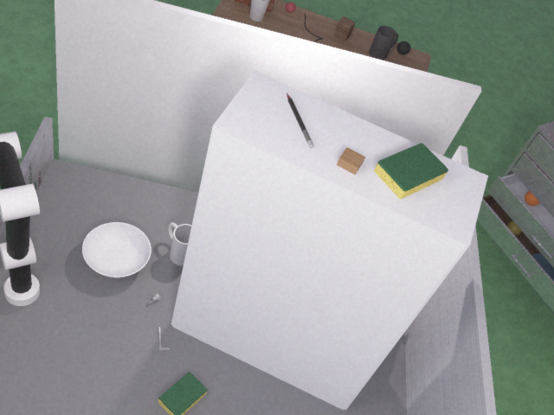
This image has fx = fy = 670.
A straight line from the sponge @ (183,395) to the pen @ (300,122) would be 0.7 metres long.
From the viewpoint of this photo, the sponge @ (183,395) is 1.6 metres away.
In this image, the depth of the pen @ (300,122) is roughly 1.2 metres.
The camera sees pixel (117,310) at a depth of 1.7 metres.
